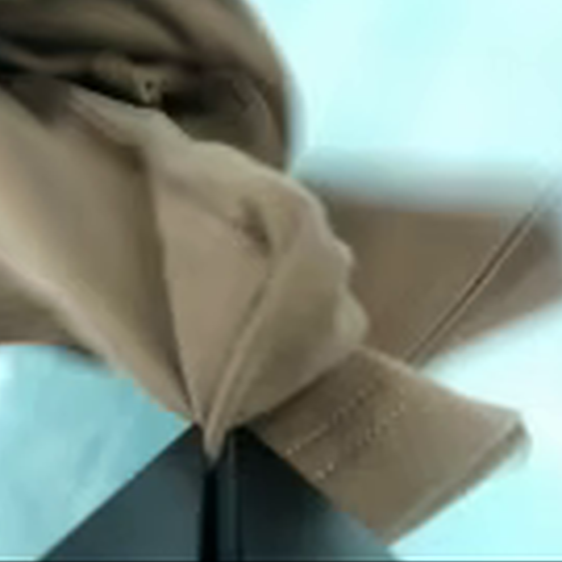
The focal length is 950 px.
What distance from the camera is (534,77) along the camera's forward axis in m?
0.40

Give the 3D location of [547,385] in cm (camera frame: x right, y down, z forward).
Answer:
(10.7, 4.2, 39.7)

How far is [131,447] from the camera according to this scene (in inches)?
18.85

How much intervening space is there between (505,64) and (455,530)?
7.66 inches

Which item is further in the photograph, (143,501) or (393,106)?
(393,106)

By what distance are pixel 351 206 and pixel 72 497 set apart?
21.7 centimetres

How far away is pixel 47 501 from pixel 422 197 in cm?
25.5

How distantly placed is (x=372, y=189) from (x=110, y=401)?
17.9 centimetres

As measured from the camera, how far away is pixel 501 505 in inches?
15.78

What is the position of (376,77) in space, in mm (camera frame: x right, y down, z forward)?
(42, -90, 426)

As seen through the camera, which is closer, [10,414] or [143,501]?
[143,501]

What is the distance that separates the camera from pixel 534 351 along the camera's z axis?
39.9 centimetres

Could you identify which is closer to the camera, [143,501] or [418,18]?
[143,501]

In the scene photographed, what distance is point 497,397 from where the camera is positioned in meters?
0.40

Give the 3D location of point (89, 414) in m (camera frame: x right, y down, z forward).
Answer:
(-0.100, 0.070, 0.492)

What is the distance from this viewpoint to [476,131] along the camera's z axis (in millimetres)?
407

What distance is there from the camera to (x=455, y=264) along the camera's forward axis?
1.287 ft

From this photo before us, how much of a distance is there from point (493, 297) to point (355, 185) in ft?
0.25

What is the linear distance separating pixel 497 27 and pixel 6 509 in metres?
0.35

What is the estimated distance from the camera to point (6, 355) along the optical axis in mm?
523

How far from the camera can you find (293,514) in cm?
14.7
